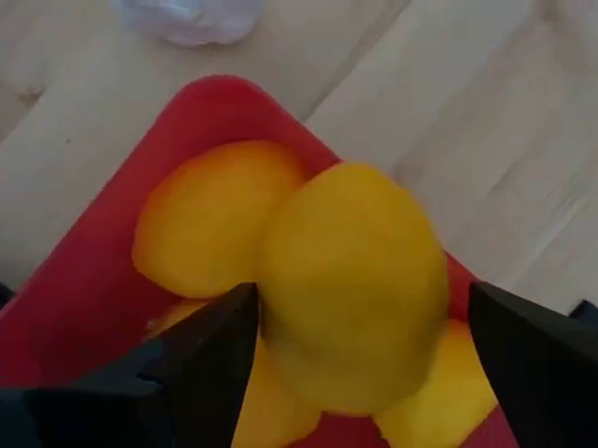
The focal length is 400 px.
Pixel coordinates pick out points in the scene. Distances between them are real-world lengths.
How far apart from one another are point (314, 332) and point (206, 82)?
3.18 inches

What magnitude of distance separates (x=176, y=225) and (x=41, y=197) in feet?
0.274

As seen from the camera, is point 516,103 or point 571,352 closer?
point 571,352

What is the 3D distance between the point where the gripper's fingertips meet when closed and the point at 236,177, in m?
0.063

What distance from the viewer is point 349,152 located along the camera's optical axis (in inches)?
7.67

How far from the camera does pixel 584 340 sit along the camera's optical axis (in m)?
0.065

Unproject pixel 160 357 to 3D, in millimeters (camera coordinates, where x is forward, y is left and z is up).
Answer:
(66, 22, -21)

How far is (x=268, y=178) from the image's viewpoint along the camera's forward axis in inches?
5.57

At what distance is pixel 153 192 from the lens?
5.90 inches

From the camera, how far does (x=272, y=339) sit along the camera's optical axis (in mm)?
110

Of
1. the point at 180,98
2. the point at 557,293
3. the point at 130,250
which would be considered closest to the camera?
the point at 180,98

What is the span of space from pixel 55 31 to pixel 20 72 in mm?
23

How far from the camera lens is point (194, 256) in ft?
0.487

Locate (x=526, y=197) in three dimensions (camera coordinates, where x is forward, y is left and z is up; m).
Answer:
(0.206, -0.121, 0.014)

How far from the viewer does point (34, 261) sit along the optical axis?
0.633ft

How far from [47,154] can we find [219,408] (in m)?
0.157

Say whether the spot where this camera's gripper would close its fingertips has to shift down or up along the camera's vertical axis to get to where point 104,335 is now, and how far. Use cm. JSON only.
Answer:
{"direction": "down", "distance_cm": 2.5}

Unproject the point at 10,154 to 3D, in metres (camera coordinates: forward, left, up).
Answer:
(0.184, 0.125, 0.030)

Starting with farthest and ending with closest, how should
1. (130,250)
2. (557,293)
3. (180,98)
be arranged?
(557,293)
(130,250)
(180,98)

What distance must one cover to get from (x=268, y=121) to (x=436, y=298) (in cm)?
7.9

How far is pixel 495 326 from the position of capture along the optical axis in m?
0.084

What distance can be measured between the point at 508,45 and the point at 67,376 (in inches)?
9.52

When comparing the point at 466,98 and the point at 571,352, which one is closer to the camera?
the point at 571,352

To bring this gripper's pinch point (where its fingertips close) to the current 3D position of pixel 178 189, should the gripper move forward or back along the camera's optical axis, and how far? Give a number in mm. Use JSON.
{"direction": "forward", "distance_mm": 37}

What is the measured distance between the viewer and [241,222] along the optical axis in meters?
0.143

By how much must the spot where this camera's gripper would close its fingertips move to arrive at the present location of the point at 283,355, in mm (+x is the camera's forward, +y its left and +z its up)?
(0, 23, -15)

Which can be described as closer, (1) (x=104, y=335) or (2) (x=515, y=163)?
(1) (x=104, y=335)
